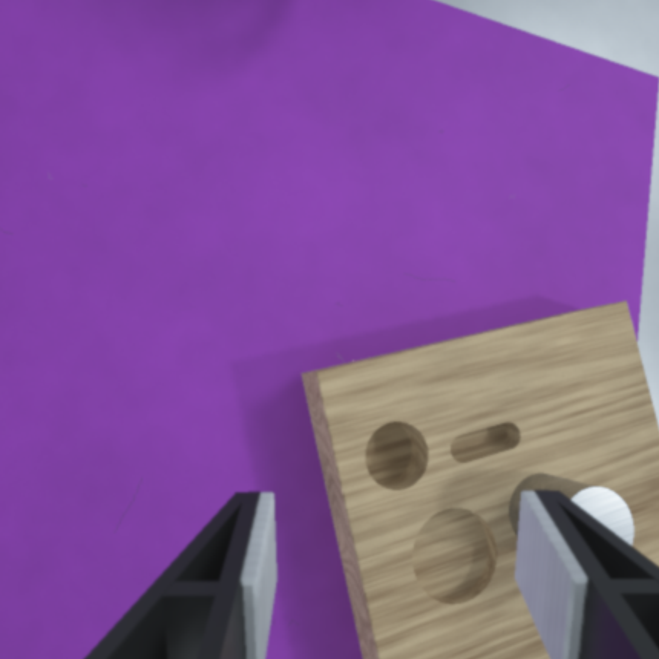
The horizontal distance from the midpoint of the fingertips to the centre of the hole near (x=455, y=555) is 0.087 metres.
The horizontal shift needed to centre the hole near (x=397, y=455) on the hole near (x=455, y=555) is 0.049 metres.
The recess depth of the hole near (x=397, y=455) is 0.020 metres.
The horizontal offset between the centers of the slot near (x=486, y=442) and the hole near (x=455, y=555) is 0.049 metres.
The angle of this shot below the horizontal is 76°.
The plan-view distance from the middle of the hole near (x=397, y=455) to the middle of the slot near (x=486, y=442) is 0.041 metres.
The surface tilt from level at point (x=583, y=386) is 0°.
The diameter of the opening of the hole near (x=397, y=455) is 0.028 metres.
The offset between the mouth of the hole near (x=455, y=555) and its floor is 0.008 metres.
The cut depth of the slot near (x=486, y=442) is 0.012 metres.
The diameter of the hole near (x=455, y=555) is 0.039 metres.
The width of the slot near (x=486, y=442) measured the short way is 0.012 metres.
